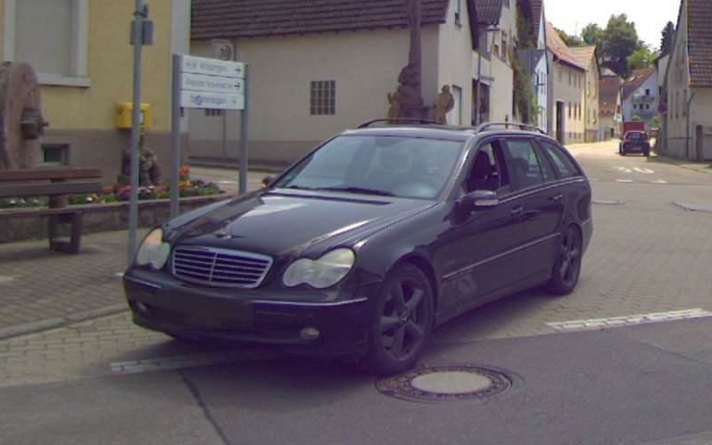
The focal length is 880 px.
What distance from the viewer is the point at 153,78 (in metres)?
16.9

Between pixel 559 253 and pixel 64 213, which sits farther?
pixel 64 213

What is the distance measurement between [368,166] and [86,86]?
9884mm

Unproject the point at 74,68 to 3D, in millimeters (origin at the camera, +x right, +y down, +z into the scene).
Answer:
(-4683, -2576, 15908)

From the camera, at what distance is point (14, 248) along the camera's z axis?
29.7 ft

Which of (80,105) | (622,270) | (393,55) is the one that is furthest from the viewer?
(393,55)

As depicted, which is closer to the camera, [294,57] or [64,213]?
[64,213]

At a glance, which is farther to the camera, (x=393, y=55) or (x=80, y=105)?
(x=393, y=55)

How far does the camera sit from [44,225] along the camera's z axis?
9.47 m

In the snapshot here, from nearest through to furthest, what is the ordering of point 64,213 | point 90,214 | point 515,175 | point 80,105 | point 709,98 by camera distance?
point 515,175 < point 64,213 < point 90,214 < point 80,105 < point 709,98

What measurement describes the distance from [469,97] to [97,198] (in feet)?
81.7

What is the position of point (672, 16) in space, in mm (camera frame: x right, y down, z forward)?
(17611, -10980, 46281)

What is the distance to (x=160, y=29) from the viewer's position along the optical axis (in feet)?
55.4

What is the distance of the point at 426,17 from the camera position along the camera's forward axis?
2380cm

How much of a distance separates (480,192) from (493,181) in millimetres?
992

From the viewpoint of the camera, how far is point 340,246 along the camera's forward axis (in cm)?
519

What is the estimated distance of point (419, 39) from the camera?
24.1 m

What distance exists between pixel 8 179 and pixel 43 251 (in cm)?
79

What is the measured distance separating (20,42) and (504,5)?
3284 centimetres

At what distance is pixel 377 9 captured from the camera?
24918 mm

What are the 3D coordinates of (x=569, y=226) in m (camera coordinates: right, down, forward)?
(1.90, 0.05, 7.68)

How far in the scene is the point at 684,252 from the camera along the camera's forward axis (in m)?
9.38

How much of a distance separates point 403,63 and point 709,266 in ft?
51.4
